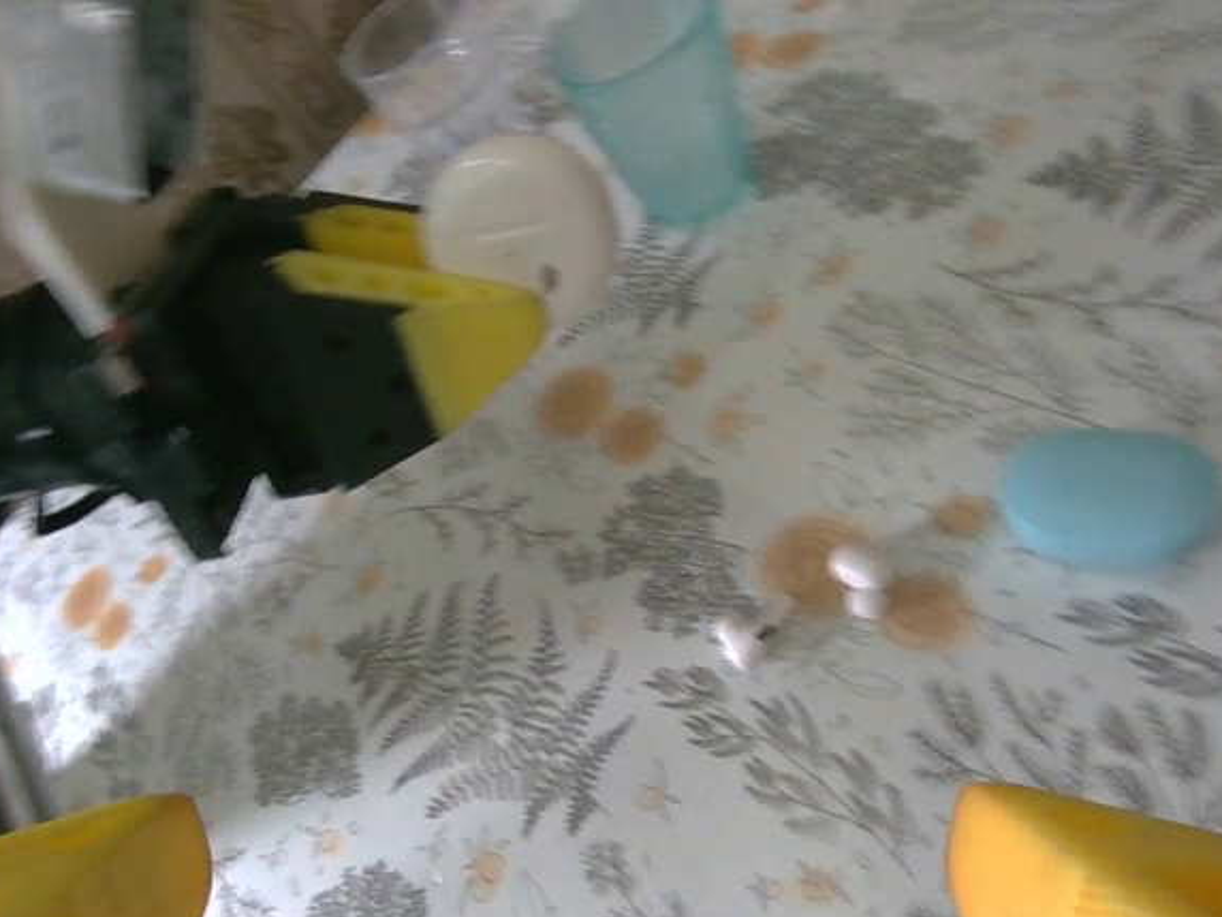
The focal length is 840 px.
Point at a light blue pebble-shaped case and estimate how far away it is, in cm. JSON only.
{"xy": [1097, 501], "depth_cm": 25.4}
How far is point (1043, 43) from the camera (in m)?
0.380
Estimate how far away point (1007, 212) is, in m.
0.347
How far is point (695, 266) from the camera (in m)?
0.411
